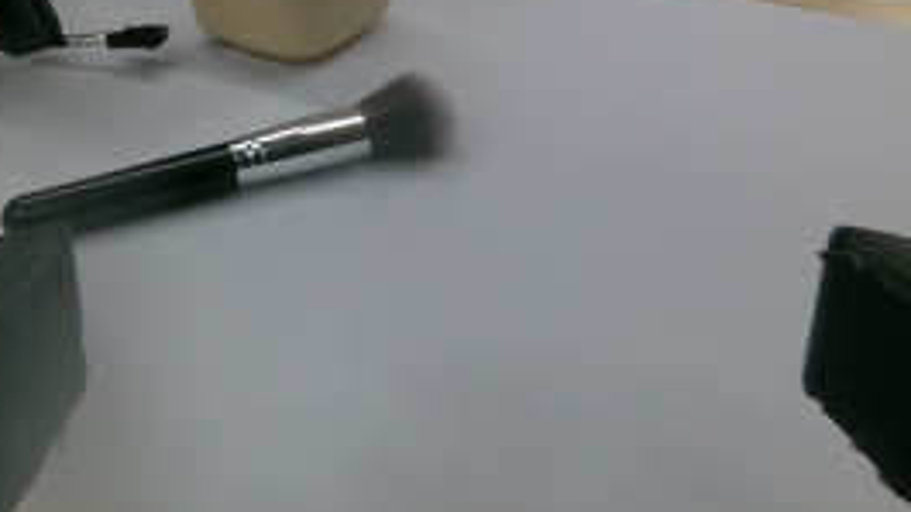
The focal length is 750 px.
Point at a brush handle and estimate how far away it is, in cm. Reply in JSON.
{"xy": [115, 197], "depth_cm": 25.7}
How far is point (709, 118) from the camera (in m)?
0.302
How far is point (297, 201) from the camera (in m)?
0.268
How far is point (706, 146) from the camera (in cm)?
28.6
